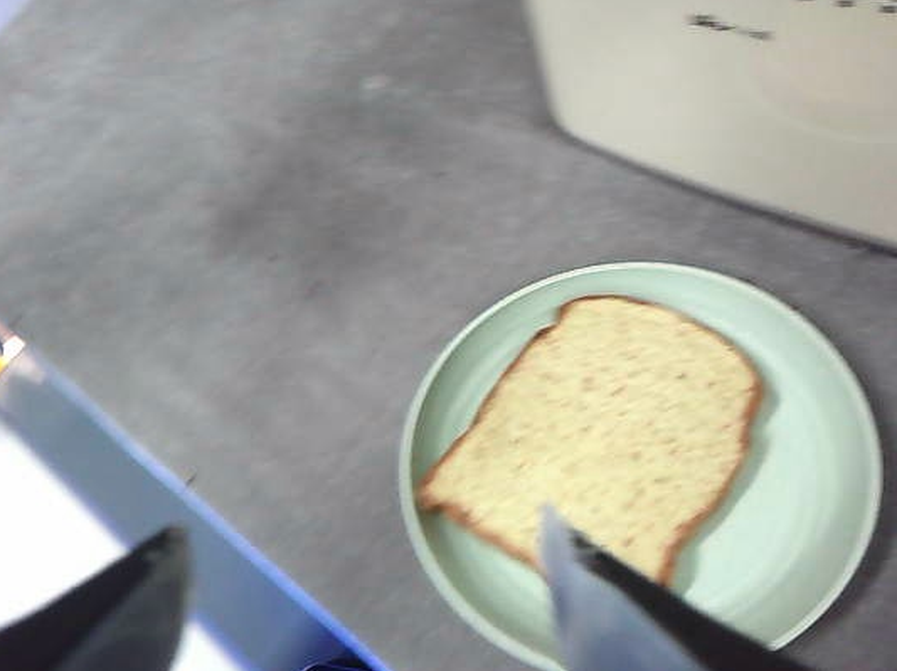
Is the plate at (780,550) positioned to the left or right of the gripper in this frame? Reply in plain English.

The side of the gripper that the plate is on is the right.

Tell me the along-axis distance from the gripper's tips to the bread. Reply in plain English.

Ignoring sideways offset, the bread is ahead of the fingertips along the tool axis by 20.2 cm.

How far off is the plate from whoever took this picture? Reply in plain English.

The plate is at a depth of 31.8 cm.

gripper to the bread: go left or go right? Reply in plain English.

The bread lies to the gripper's right.

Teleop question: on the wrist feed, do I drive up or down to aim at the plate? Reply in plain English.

Seen from the hand camera, aiming at the plate calls for a shift down.

